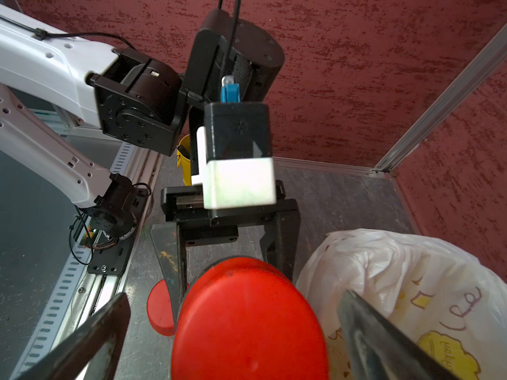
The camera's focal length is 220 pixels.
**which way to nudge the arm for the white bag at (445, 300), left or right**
Right.

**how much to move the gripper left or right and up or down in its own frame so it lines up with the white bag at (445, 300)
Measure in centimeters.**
Right 22 cm; down 11 cm.

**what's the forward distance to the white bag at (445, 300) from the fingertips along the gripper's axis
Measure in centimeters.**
9 cm.

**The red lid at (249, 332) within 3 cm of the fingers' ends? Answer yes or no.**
yes

